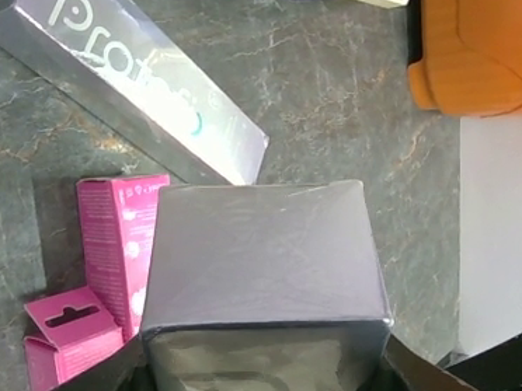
Moving the gripper 8 centimeters ahead, are its fingertips carried past the tabbed pink carton at <82, 335>? Answer yes or no.
=> Yes
How do I get the tabbed pink carton at <82, 335> to the location of the silver carton at <49, 9>? Answer in camera directions: left/right, up/down, forward/back. (Unit: cm) A rough figure will do. Count left and down and forward as positive.
=> 0, -14, -3
